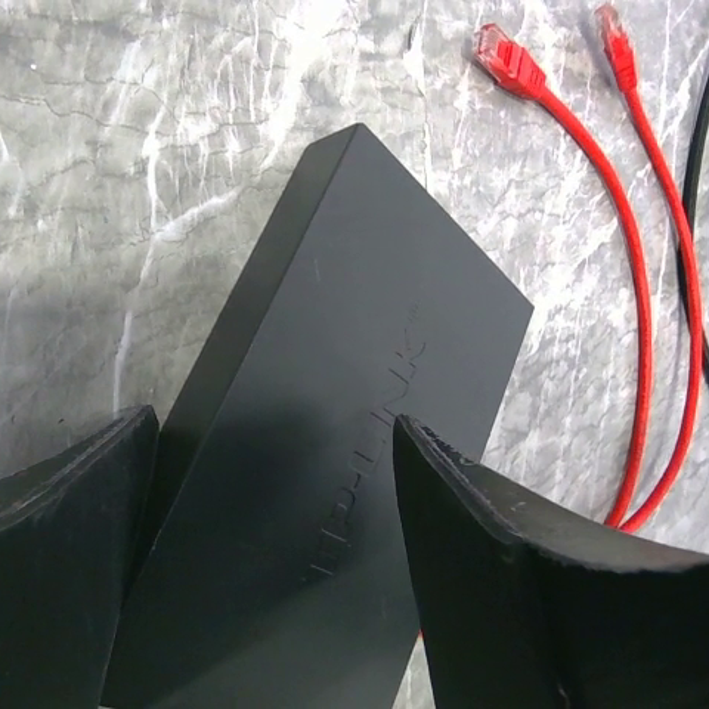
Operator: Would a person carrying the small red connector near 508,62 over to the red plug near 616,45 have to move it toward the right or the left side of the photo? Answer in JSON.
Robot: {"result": "right"}
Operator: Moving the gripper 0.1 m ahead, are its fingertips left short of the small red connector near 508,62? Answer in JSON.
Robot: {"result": true}
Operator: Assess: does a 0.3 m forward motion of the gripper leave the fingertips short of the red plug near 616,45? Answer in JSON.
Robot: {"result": false}
